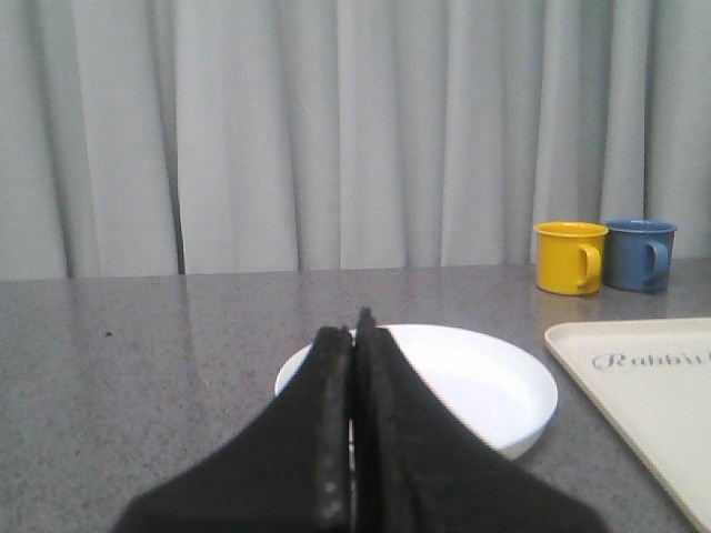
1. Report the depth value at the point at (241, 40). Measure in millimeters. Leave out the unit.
667
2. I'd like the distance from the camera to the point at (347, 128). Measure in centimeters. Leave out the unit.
69.2
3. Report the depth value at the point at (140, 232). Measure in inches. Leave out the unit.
28.3
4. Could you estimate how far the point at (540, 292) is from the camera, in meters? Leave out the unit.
0.610
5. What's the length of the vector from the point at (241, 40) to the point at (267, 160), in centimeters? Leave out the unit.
14.6
